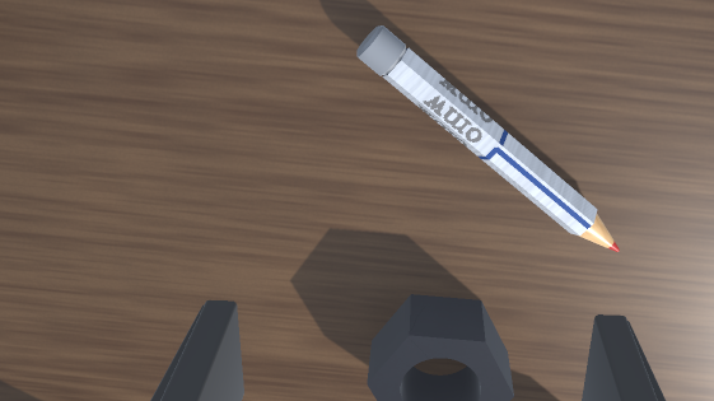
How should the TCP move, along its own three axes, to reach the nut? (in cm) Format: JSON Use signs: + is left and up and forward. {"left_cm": -0.9, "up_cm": -7.8, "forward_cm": 7.3}
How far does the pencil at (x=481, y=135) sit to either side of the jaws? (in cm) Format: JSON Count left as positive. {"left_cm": -1.7}
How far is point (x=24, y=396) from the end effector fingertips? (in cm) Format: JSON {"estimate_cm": 18.1}
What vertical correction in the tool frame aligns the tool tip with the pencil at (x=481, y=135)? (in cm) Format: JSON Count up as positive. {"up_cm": 1.3}
